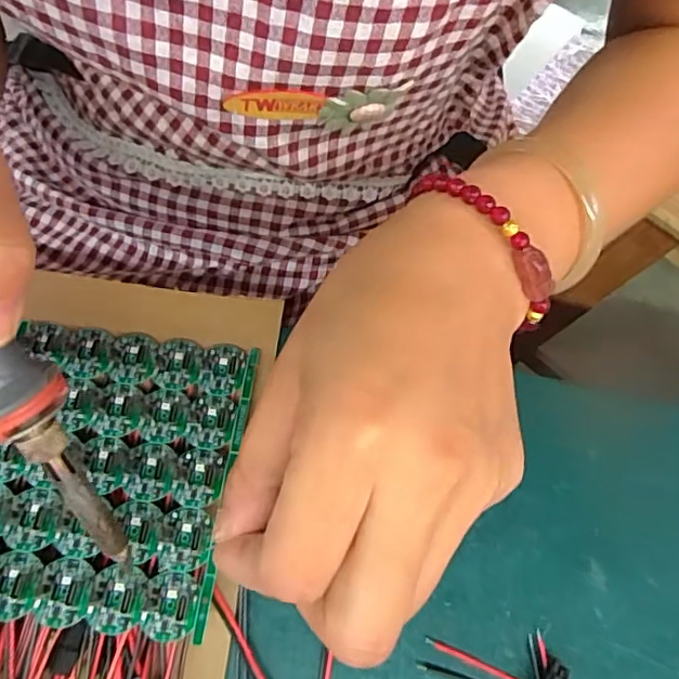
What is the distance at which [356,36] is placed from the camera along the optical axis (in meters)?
0.21

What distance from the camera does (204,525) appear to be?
22.2 centimetres

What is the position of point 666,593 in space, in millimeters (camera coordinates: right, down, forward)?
(124, 97, 232)

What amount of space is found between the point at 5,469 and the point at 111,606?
0.216ft

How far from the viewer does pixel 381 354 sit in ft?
0.50

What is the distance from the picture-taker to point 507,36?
237mm

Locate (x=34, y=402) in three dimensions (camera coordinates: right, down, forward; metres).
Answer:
(-0.084, 0.017, 0.165)

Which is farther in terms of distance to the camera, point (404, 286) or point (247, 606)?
point (247, 606)

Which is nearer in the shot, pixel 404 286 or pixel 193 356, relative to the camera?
pixel 404 286

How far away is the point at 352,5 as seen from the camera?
202mm

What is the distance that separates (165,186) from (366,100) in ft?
0.54

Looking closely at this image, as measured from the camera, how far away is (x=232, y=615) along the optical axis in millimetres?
225

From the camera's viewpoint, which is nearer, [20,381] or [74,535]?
[20,381]

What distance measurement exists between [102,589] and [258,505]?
7.8 centimetres

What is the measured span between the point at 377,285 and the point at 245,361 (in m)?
0.10

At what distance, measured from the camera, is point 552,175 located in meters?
0.21

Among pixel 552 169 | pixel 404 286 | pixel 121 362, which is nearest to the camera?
pixel 404 286

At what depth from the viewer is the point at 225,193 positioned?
1.144 ft

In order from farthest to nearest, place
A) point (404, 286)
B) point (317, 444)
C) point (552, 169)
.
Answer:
point (552, 169) → point (404, 286) → point (317, 444)

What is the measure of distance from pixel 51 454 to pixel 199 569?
70 mm

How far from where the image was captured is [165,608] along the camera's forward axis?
209 millimetres

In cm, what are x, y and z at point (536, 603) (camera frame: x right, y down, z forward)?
(7.4, 9.9, 23.0)

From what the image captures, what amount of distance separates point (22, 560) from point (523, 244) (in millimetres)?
202
